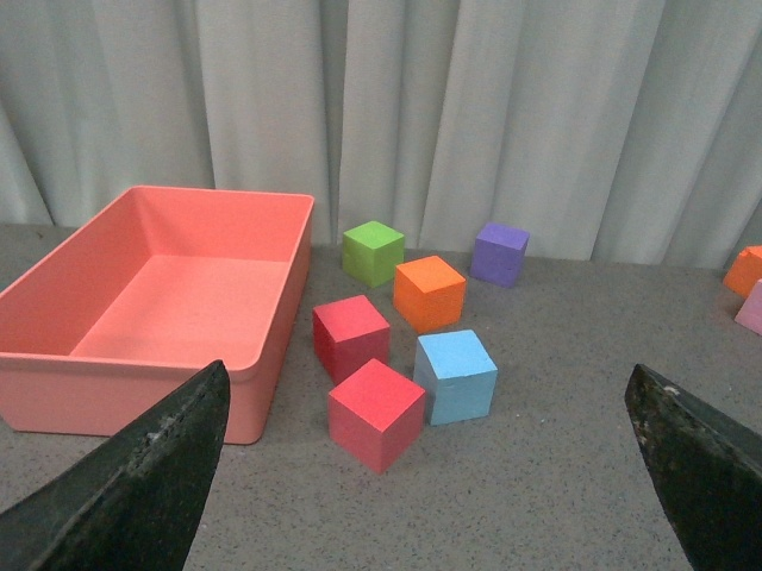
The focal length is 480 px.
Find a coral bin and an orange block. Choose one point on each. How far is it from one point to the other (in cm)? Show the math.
Coral bin: at (183, 278), depth ≈ 62.3 cm
Orange block: at (430, 290), depth ≈ 53.0 cm
Difference in the image plane ≈ 31.4 cm
Depth difference = 62.3 - 53.0 = 9.3 cm
Distance = √(difference in the image plane² + depth difference²) = √(31.4² + 9.3²) = 32.7 cm
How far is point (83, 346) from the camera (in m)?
0.510
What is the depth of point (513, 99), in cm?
61.8
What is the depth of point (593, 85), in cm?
58.9
